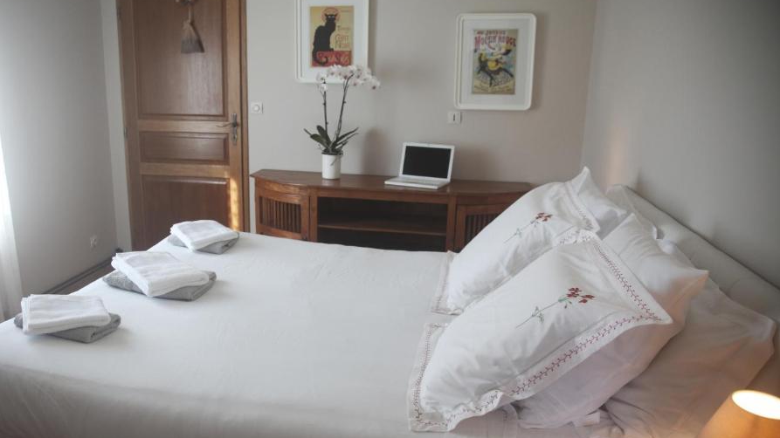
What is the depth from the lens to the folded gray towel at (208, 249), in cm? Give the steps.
Edges: (167, 240), (234, 245)
Actual size across the view ≈ 29.9 cm
Size in the image = √((234 − 167)² + (245 − 240)²) = 67 px
Focal length ≈ 630 px
Depth = focal length × actual size / size in the image = 630 × 29.9 / 67 = 281.1 cm
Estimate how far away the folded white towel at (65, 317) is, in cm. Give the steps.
Edges: (22, 316), (108, 310)
Actual size across the view ≈ 26.2 cm
Size in the image = √((108 − 22)² + (316 − 310)²) = 86 px
Depth = focal length × actual size / size in the image = 630 × 26.2 / 86 = 191.9 cm
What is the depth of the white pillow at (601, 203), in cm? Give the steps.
Edges: (572, 178), (616, 226)
Actual size across the view ≈ 22.7 cm
Size in the image = √((616 − 572)² + (226 − 178)²) = 65 px
Depth = focal length × actual size / size in the image = 630 × 22.7 / 65 = 220.0 cm
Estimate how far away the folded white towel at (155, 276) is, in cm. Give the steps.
Edges: (112, 258), (212, 280)
Actual size across the view ≈ 37.0 cm
Size in the image = √((212 − 112)² + (280 − 258)²) = 102 px
Depth = focal length × actual size / size in the image = 630 × 37.0 / 102 = 228.5 cm
